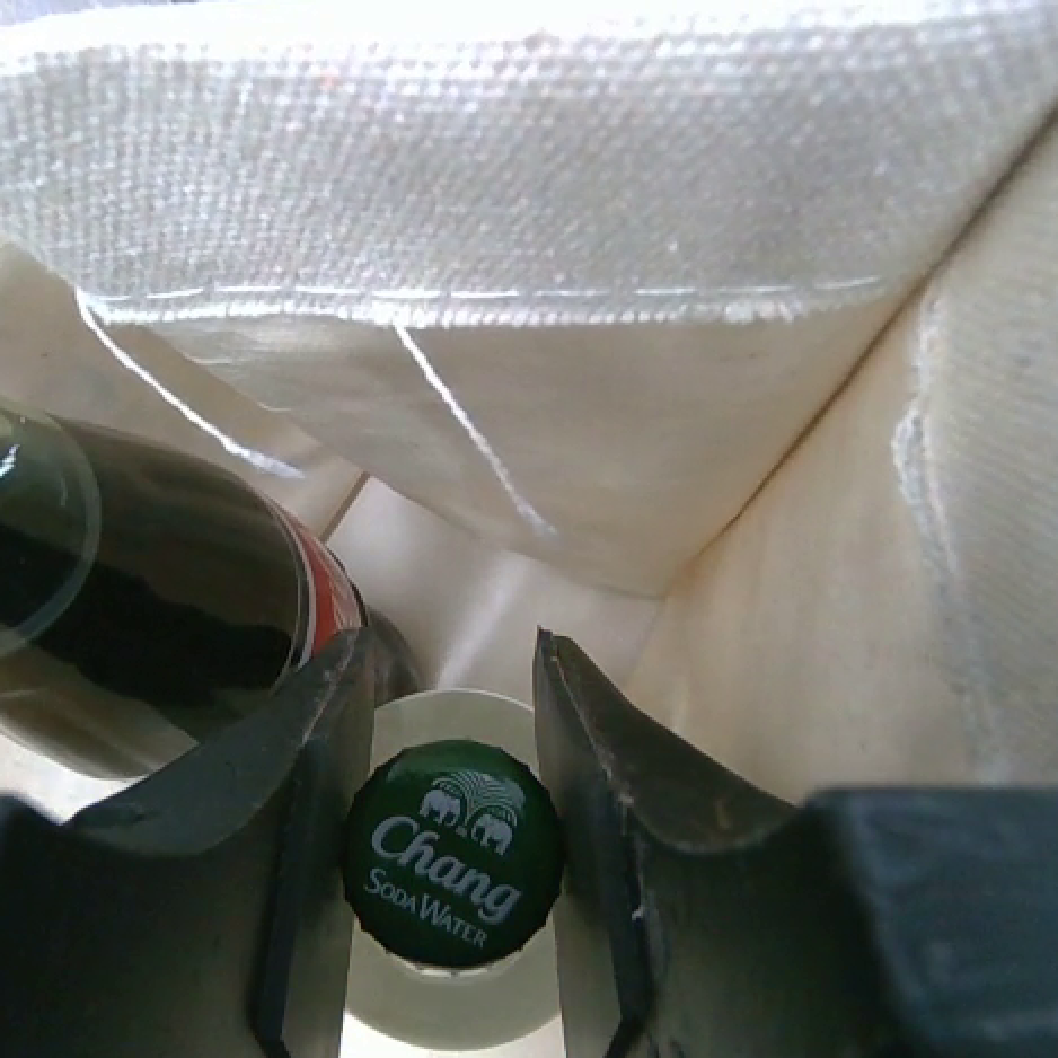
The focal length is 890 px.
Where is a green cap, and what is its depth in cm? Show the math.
Location: (450, 842)
Edges: (453, 741), (453, 966)
Size in the image = 966 - 741 = 225 px
True size ≈ 2.4 cm
Distance from the camera = focal length * true size / size in the image = 890 * 2.4 / 225 = 9.5 cm
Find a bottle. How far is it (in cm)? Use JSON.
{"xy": [84, 580], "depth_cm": 10.4}
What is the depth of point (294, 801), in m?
0.082
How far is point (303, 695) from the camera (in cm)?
11.1
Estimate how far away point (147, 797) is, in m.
0.080
